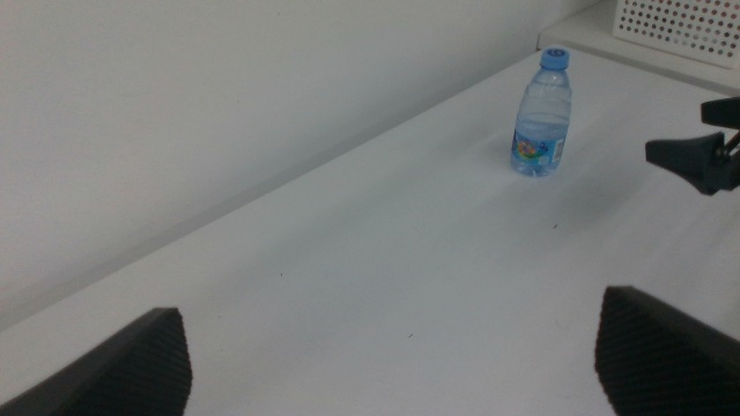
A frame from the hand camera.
The breadth of the bottle near column 542, row 113 is about 2.4 inches.
In the real world, the longest dimension of the bottle near column 542, row 113 is about 6.2 inches.
